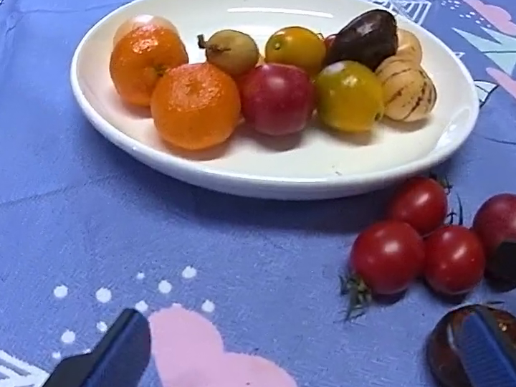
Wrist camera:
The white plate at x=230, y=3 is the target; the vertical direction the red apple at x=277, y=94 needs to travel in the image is up.
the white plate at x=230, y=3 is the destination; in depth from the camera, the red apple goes farther
